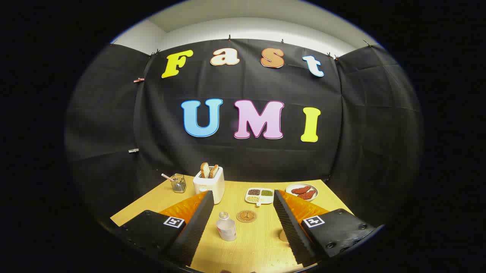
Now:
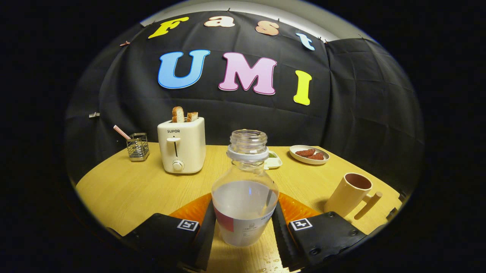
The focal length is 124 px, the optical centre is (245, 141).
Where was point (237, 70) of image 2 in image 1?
[248, 119]
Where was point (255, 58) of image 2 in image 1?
[263, 103]
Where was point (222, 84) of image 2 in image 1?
[237, 134]
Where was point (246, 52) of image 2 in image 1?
[254, 96]
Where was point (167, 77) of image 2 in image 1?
[192, 126]
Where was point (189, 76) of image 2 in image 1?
[210, 126]
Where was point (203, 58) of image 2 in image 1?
[218, 108]
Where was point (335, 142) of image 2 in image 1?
[343, 171]
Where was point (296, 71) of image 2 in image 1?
[304, 109]
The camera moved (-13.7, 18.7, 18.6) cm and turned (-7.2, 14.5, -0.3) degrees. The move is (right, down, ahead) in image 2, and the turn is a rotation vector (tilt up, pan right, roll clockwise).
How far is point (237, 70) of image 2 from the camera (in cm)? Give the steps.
In image 1: (248, 119)
Lens distortion: too large to triangulate
Depth by eye ~ 59.6 cm
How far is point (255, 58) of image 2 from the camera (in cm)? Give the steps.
In image 1: (263, 103)
Lens distortion: too large to triangulate
Depth by eye ~ 59.9 cm
